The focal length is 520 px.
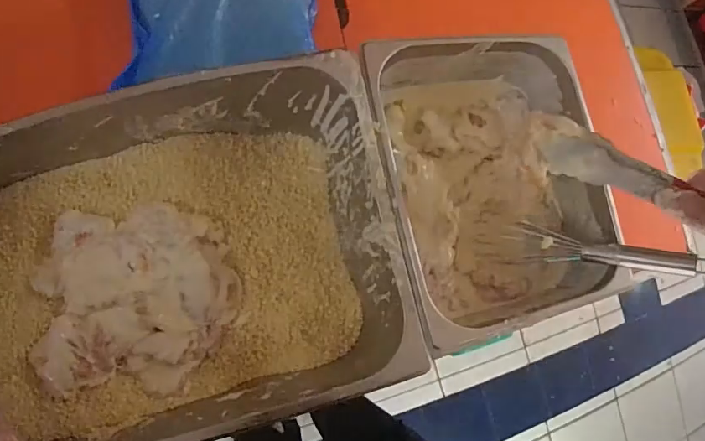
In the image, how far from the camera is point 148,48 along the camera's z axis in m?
0.542

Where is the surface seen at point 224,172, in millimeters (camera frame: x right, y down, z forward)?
(-145, -54, 566)

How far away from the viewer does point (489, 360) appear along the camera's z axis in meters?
1.361

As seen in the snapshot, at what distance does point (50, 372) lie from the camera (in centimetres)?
43.6

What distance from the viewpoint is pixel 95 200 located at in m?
0.514

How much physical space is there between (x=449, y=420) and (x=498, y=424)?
0.149 m

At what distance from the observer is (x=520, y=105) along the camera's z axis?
0.616 meters

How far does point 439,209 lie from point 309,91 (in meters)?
0.198

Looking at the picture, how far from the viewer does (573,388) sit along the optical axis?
4.568 feet

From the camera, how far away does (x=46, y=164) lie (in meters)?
0.479

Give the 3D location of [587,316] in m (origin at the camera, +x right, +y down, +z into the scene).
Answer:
(0.710, 0.292, 1.438)

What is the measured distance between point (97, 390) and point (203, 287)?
0.157 metres

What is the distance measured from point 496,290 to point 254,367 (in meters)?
0.288

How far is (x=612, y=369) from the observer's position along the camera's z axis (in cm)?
141.6

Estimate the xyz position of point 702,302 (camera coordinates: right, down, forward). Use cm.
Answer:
(124.4, 29.1, 153.6)

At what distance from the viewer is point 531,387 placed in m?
1.384

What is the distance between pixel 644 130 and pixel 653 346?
1080 mm
